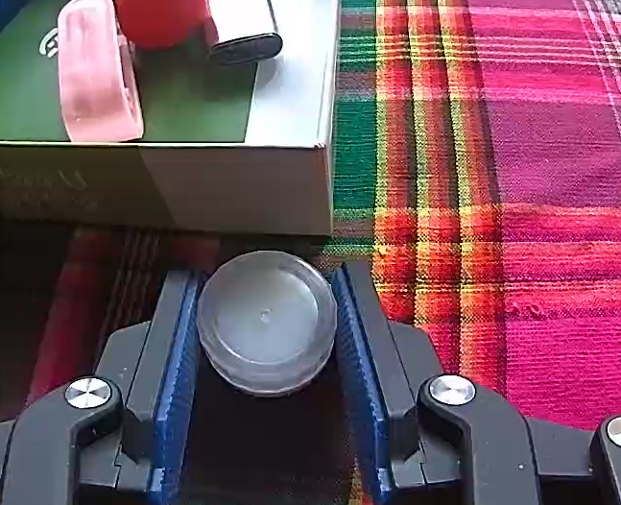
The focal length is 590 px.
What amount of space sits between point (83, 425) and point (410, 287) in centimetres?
8.2

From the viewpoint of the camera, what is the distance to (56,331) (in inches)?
5.37

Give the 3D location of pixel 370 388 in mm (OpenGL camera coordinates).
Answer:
(9, -21, -88)

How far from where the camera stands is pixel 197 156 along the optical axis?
116 mm

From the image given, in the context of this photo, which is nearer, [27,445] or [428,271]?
[27,445]

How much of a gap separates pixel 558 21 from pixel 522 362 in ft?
0.38

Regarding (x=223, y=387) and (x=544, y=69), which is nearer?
(x=223, y=387)

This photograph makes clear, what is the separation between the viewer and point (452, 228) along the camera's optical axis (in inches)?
5.54

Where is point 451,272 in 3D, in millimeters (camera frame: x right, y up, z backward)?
(33, -5, -136)

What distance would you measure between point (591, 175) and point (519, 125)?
0.081 ft

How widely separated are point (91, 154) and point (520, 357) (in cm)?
10.3

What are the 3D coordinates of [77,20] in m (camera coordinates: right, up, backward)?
(-0.067, 0.065, -0.151)

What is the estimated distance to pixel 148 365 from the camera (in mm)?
90

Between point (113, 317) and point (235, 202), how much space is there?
1.64 inches

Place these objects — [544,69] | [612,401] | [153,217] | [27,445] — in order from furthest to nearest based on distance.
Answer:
[544,69], [153,217], [612,401], [27,445]

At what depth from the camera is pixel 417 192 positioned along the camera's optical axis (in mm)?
147

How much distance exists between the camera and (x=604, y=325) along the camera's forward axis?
12.5 cm

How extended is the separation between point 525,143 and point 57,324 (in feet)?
0.43

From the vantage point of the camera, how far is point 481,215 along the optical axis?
0.14 meters

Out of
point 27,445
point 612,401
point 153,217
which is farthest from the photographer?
point 153,217

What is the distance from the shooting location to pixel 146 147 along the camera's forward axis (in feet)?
0.38

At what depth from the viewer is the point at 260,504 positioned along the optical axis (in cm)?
11.6

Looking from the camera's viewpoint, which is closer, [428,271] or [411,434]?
[411,434]
